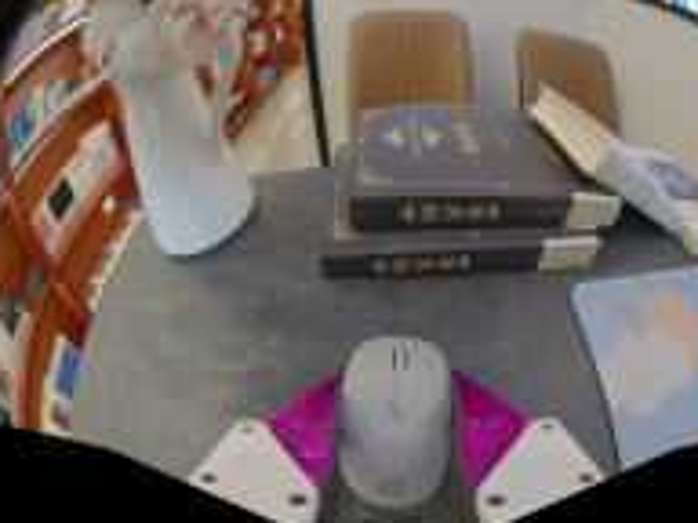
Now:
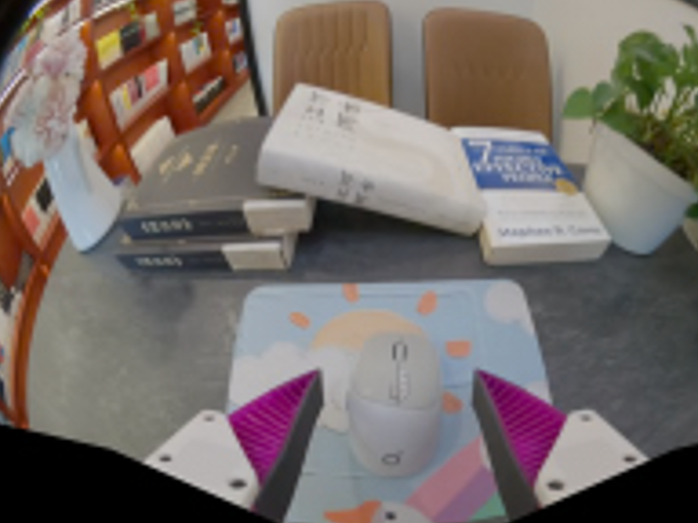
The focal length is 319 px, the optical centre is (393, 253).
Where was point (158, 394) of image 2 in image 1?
hidden
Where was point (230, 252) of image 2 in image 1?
[550, 248]
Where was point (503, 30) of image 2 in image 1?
[580, 54]
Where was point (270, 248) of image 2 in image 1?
[591, 243]
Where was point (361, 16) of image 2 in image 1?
[440, 27]
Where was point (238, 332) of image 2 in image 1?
[583, 335]
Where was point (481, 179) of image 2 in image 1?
[669, 191]
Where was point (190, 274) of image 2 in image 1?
[476, 279]
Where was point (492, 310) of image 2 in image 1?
out of view
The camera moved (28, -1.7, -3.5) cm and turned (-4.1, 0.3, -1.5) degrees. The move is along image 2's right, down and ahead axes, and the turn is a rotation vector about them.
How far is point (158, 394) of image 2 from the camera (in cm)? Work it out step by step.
Match in image 1: hidden, so can't triangulate
Depth ~ 20.3 cm
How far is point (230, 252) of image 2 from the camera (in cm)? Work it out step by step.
Match in image 1: (550, 248)
Lens distortion: too large to triangulate
Depth ~ 27.3 cm
